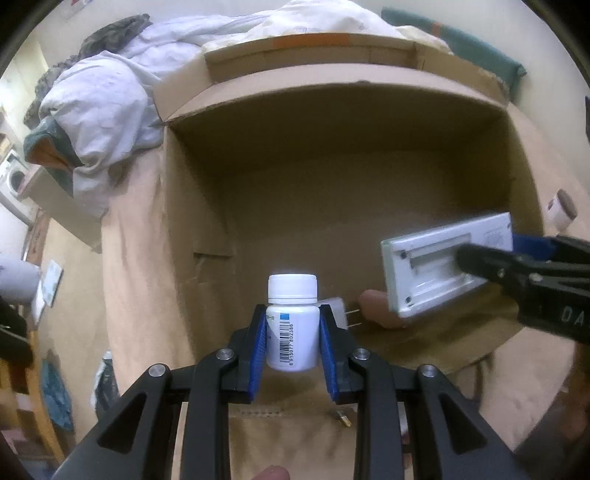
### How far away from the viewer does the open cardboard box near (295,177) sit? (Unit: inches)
8.1

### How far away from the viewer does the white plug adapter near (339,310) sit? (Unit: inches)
7.0

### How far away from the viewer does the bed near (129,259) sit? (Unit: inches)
9.7

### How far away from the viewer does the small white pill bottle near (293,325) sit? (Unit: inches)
3.9

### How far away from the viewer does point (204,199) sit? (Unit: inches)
6.1

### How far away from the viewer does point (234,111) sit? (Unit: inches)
4.5

